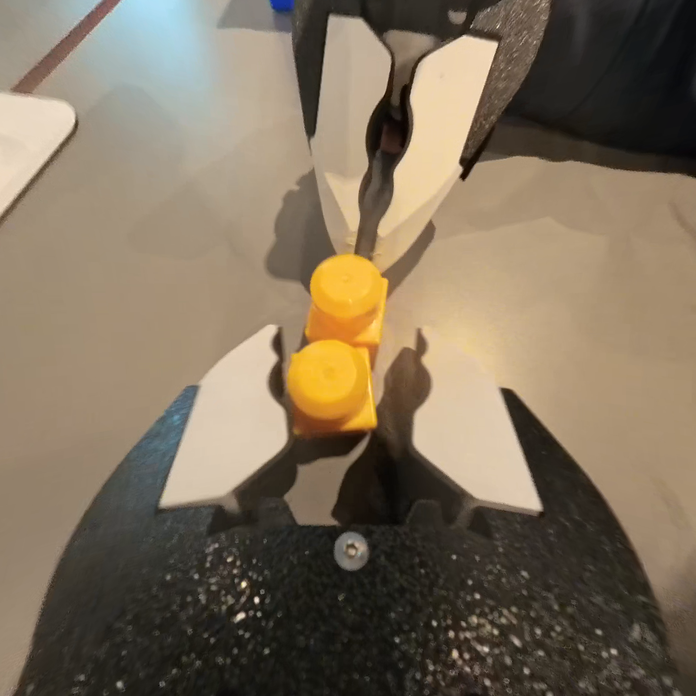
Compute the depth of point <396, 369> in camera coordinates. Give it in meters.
0.152 meters
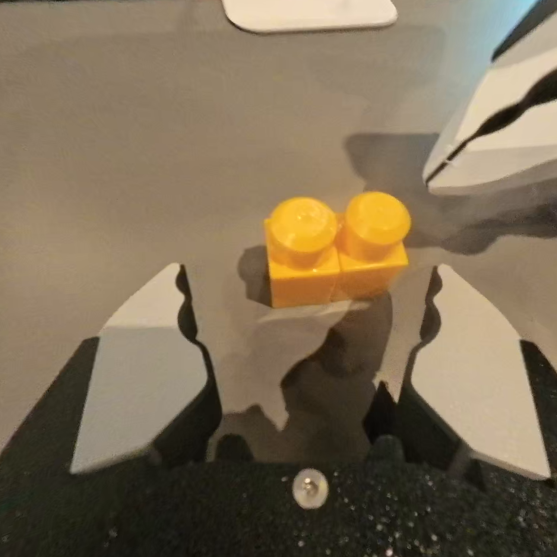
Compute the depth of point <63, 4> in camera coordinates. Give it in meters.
0.290 meters
